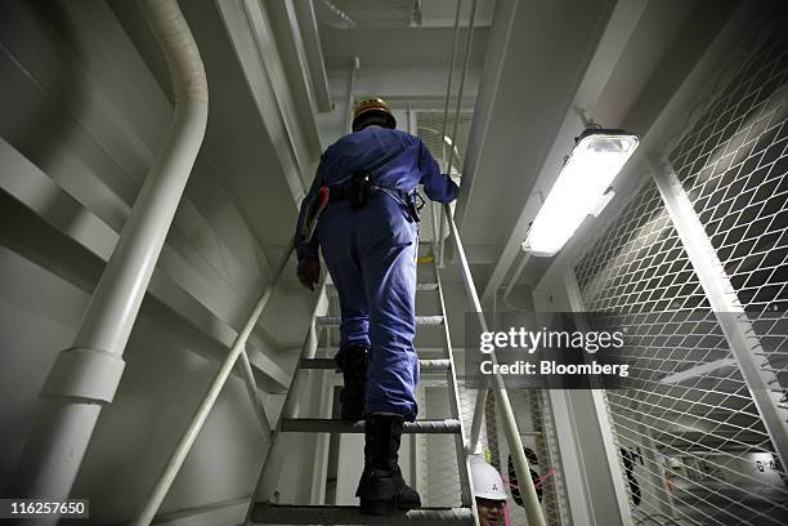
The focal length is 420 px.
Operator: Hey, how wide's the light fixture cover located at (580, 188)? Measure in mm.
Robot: 215 millimeters.
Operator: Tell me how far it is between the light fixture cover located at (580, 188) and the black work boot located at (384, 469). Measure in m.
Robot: 1.288 meters.
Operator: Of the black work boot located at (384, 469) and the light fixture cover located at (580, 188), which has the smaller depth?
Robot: The black work boot.
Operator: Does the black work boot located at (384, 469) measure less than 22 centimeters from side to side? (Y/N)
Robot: Y.
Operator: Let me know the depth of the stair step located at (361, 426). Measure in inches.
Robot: 51.1 inches.
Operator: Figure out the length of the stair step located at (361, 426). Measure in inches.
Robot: 21.6 inches.
